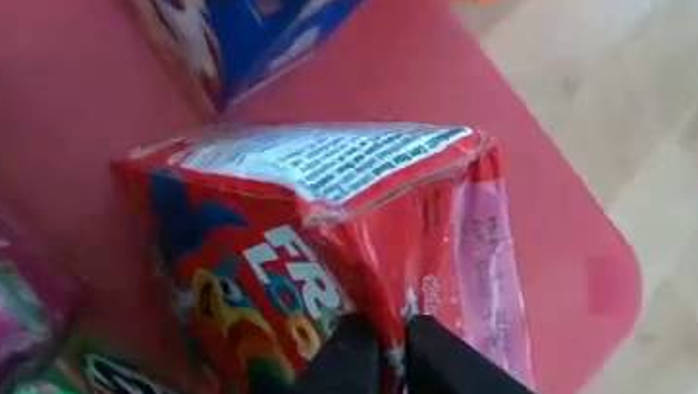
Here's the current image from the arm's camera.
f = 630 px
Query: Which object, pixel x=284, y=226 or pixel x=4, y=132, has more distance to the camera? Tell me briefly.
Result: I think pixel x=4, y=132.
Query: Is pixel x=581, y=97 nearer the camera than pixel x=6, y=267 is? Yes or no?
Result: no
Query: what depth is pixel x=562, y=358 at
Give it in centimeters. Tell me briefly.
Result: The camera is 20.0 centimetres from pixel x=562, y=358.
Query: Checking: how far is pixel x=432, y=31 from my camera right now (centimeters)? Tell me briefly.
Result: Depth: 18.8 centimetres.
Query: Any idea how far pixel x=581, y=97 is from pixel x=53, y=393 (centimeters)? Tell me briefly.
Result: Estimated: 25.2 centimetres.
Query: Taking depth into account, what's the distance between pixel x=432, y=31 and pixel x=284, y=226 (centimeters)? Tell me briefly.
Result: roughly 10.5 centimetres
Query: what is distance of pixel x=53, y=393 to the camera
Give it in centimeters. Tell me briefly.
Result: Pixel x=53, y=393 sits about 8.9 centimetres away.
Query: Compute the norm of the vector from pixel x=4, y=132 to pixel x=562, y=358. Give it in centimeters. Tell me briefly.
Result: Straight line: 19.2 centimetres.
